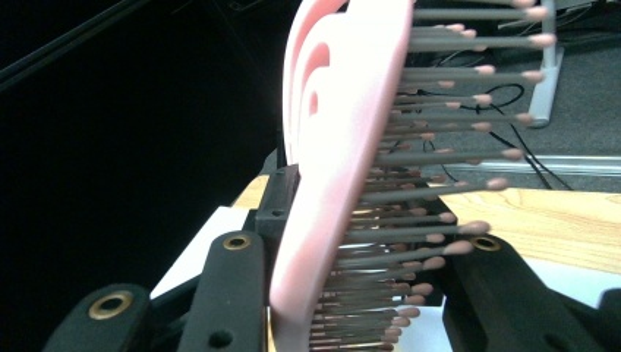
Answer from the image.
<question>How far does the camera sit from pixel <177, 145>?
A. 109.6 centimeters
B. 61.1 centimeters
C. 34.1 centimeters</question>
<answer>A</answer>
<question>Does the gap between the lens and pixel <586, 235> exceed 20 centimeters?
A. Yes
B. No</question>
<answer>A</answer>
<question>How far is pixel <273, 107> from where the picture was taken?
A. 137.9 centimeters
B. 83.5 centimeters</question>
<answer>A</answer>
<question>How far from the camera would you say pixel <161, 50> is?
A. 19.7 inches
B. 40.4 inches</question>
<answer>B</answer>
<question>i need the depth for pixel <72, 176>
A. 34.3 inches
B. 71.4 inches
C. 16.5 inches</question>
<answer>A</answer>
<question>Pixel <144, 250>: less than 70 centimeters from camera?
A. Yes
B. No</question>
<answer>B</answer>
